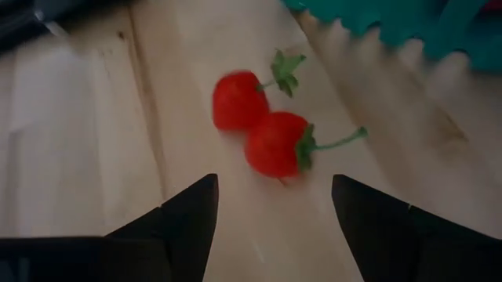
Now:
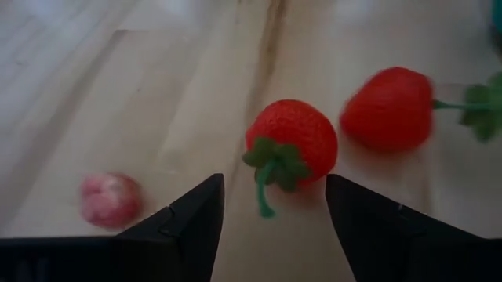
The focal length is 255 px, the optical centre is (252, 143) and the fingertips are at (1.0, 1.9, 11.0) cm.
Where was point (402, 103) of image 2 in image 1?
[237, 100]
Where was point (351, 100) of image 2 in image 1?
[212, 109]
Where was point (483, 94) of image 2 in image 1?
[277, 70]
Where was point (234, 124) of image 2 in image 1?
[149, 160]
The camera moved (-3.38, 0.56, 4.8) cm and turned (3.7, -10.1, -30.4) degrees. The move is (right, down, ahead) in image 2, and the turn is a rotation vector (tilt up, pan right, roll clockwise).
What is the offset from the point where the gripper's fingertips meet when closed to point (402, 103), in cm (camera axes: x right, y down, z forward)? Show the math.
Match in image 1: (237, 100)
Lens distortion: small
With the camera's turn undone = (237, 100) rotated by (-3.7, 10.1, 30.4) degrees = (300, 126)
Shift in x = 300 - 402 = -102 px
Pixels from centre = 300 - 252 = 48 px
Depth = (focal length * move right - pixels from centre * move ahead) / shift = (255 * (-3.38) - 48 * 4.8) / (-102) = (-861.9 - 230.4) / (-102) = -1092.3 / (-102) = 10.7 cm
Right of the camera = (x - centre x) * depth / focal length = (402 - 252) * 10.7 / 255 = 6.3 cm
Down from the camera = (y - centre y) * depth / focal length = (103 - 143) * 10.7 / 255 = -1.7 cm
Offset = (right, down, depth) - fingertips = (6.3, -1.7, 10.7) - (1.0, 1.9, 11.0) = (5.3, -3.6, -0.3) cm
Is that point where the fingertips would close? no
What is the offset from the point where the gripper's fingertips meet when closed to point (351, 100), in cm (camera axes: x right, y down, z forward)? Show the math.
Match in image 1: (212, 109)
Lens distortion: small
With the camera's turn undone = (212, 109) rotated by (-3.7, 10.1, 30.4) degrees = (273, 121)
Shift in x = 273 - 351 = -78 px
Pixels from centre = 273 - 252 = 21 px
Depth = (focal length * move right - pixels from centre * move ahead) / shift = (255 * (-3.38) - 21 * 4.8) / (-78) = (-861.9 - 100.8) / (-78) = -962.7 / (-78) = 12.3 cm
Right of the camera = (x - centre x) * depth / focal length = (351 - 252) * 12.3 / 255 = 4.8 cm
Down from the camera = (y - centre y) * depth / focal length = (100 - 143) * 12.3 / 255 = -2.1 cm
Offset = (right, down, depth) - fingertips = (4.8, -2.1, 12.3) - (1.0, 1.9, 11.0) = (3.8, -4.0, 1.3) cm
Is that point where the fingertips would close? no
